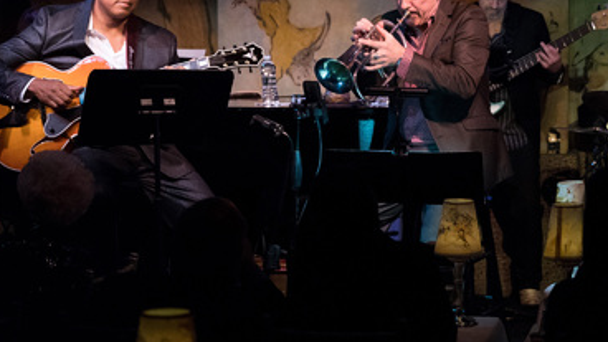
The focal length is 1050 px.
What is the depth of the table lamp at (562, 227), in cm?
353.9
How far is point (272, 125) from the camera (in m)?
5.85
